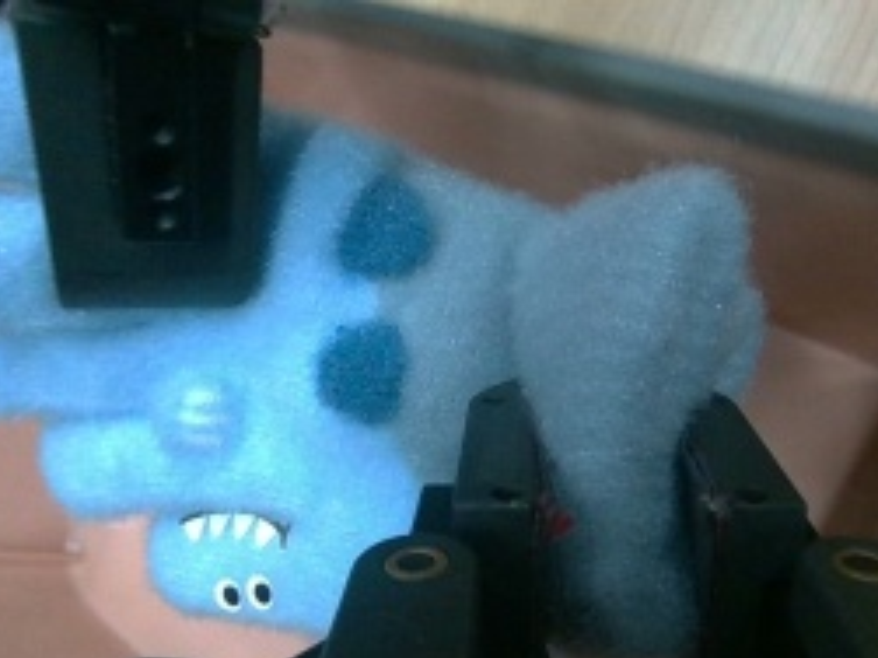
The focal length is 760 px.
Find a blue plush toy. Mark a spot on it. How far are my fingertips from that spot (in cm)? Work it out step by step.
Where the fingertips would meet: pixel (589, 471), depth ~ 11.4 cm
Blue plush toy: pixel (253, 421), depth ~ 11.4 cm
Forward = object depth - fingertip depth = 11.4 - 11.4 = 0.0 cm
Right of the fingertips ~ -5.0 cm
Down from the fingertips ~ -0.7 cm
Distance = sqrt(forward**2 + right**2 + down**2) = sqrt(0.0**2 + (-5.0)**2 + (-0.7)**2) = 5.0 cm
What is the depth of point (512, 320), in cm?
10.2
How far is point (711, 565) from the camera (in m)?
0.076
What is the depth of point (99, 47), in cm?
7.7
